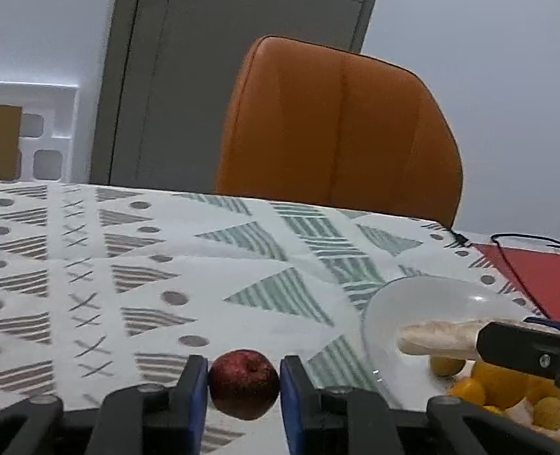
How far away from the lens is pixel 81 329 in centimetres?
27.3

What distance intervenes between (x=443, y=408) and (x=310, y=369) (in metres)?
0.213

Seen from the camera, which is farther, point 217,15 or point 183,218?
point 217,15

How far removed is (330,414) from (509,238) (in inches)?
26.01

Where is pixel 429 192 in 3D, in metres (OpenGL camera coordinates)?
(0.269, 0.064, -0.854)

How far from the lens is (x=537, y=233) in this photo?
40.18 inches

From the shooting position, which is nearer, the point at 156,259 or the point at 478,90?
the point at 156,259

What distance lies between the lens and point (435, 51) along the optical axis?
1362mm

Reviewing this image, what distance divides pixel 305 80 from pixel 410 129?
0.224 metres

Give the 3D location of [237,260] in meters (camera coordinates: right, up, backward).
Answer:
(-0.034, -0.026, -0.392)

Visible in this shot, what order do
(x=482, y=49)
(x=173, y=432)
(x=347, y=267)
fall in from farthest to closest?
(x=482, y=49) > (x=347, y=267) > (x=173, y=432)

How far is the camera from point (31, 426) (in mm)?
76

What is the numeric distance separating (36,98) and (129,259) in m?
1.340

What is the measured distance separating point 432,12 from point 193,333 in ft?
4.603

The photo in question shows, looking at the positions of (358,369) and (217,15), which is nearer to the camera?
(358,369)

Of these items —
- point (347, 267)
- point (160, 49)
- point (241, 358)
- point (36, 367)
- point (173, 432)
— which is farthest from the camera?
point (160, 49)

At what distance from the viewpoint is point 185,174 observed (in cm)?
174.1

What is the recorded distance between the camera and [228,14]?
5.018ft

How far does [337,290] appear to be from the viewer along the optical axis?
39.2 centimetres

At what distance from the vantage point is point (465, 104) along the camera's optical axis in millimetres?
1257

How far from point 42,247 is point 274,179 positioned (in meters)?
0.425

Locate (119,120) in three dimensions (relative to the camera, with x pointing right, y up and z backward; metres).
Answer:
(-0.540, 0.369, -1.575)

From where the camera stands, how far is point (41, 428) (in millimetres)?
76
